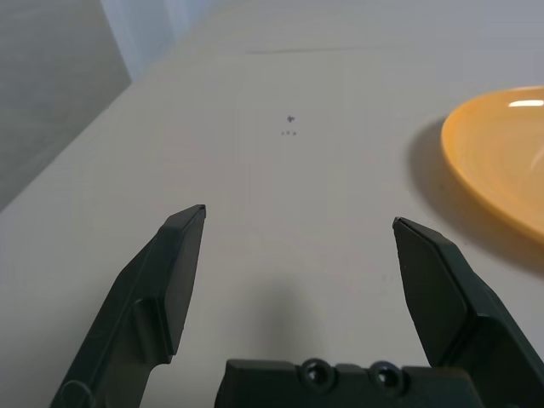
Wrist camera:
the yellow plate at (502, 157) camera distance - 25.4 cm
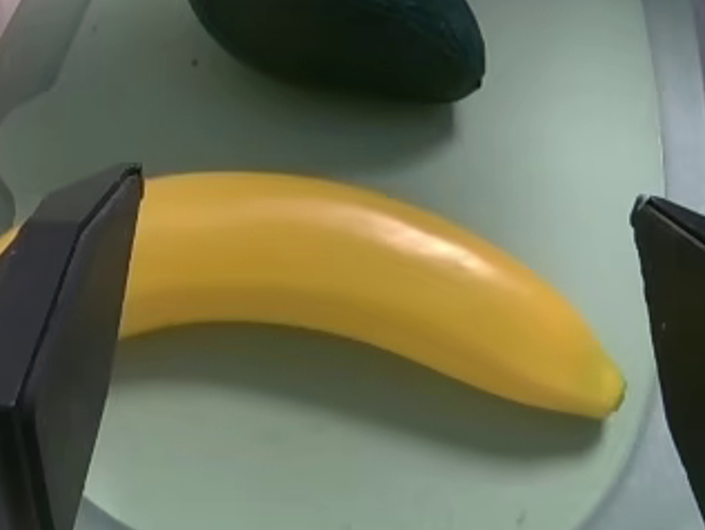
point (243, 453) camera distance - 18.8 cm
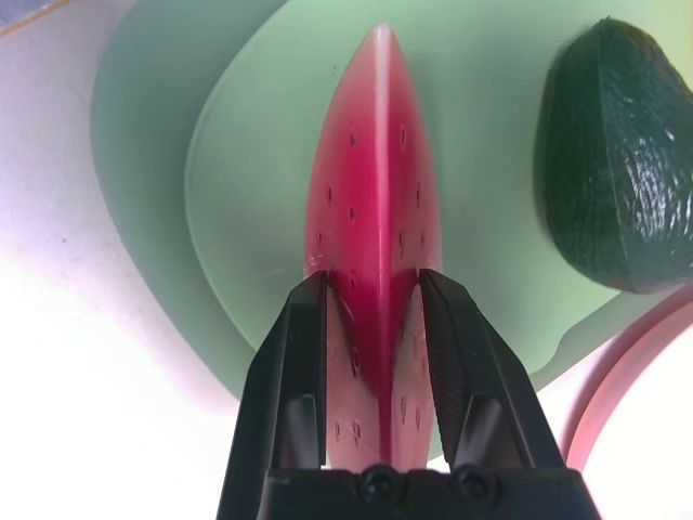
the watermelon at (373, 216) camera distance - 10.8 cm
